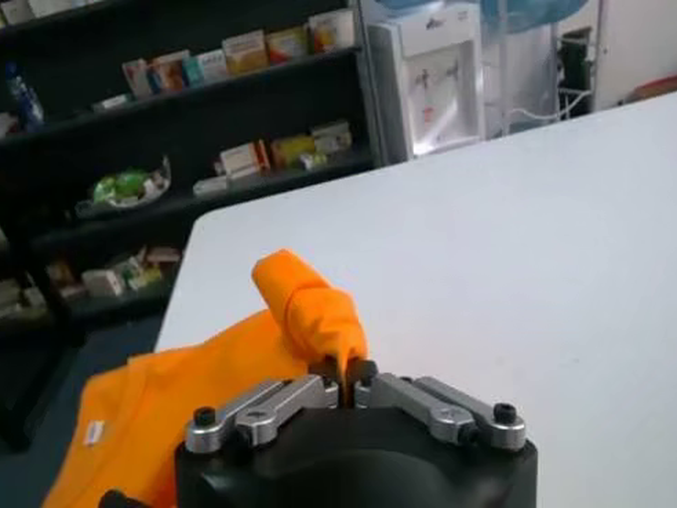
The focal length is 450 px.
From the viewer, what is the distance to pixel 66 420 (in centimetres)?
151.0

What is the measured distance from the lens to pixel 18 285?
197.4cm

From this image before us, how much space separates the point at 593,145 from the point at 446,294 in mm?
335

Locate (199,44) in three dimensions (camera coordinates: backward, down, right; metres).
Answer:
(-1.683, -0.786, -0.526)

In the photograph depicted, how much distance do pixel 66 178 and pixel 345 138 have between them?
45.99 inches

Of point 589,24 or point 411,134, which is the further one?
point 589,24

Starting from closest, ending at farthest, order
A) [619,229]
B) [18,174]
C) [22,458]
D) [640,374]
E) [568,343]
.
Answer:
[640,374], [568,343], [619,229], [22,458], [18,174]

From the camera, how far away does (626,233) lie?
412 millimetres

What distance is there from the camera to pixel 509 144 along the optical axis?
2.081ft

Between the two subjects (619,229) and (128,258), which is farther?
(128,258)

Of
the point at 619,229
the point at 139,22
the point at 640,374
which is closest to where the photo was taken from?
the point at 640,374

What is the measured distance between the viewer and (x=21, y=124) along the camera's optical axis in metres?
1.590

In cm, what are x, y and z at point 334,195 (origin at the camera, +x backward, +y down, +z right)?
(-61.8, -7.9, -0.6)

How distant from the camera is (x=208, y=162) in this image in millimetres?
1879

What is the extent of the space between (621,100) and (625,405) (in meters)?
2.243

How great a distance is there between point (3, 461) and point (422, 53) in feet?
6.194

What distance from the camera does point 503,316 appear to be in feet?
1.166

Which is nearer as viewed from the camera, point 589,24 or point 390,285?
point 390,285

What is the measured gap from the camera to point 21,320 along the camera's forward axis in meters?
1.893

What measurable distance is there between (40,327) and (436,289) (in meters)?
1.976

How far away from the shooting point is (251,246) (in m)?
0.543

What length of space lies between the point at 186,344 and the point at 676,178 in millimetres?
509

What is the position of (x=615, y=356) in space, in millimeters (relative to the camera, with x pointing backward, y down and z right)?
(-303, 67, 182)
